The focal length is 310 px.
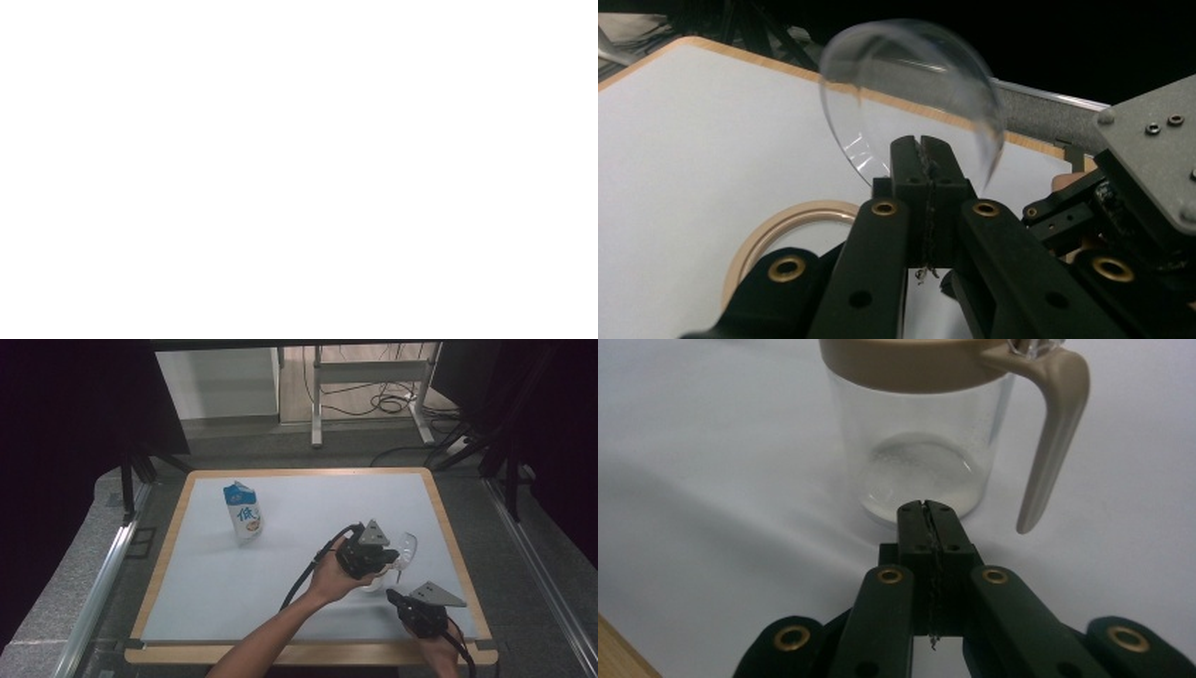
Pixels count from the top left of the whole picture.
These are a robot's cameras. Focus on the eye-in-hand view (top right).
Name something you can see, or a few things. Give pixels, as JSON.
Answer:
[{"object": "clear lid", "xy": [916, 91]}]

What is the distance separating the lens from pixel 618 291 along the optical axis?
0.21 metres

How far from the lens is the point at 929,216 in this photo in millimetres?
88

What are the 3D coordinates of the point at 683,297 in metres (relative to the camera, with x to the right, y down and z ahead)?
(-0.149, 0.089, 0.212)

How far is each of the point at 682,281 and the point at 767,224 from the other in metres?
0.13

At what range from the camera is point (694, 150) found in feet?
0.96

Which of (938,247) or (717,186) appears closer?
(938,247)

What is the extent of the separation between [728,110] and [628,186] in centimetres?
11.4

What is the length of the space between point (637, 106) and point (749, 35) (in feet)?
3.65

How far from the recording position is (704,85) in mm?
354

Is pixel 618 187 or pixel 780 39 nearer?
pixel 618 187

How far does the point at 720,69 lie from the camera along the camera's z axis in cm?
37.3

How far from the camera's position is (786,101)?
34.4 cm

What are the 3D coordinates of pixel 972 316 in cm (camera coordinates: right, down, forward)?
(1.8, 3.6, 7.4)

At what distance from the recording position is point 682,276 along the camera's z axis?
0.22 metres

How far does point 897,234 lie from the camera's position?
2.67 inches

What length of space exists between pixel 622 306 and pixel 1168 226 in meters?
0.31

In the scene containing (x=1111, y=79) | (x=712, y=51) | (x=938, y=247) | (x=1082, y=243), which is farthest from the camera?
(x=1111, y=79)
